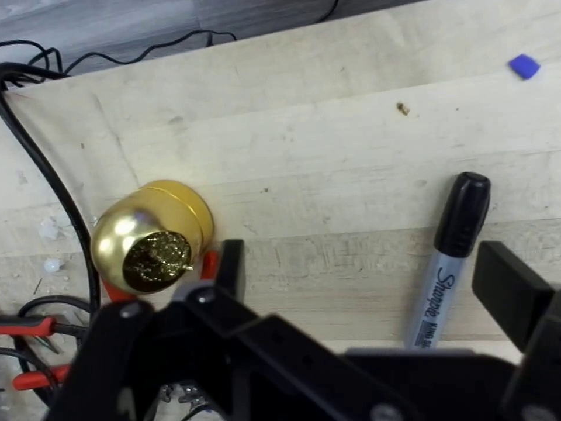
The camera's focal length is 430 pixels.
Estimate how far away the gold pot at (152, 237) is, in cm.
28.1
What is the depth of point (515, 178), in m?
0.256
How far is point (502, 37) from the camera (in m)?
0.230
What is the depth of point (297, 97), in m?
0.267
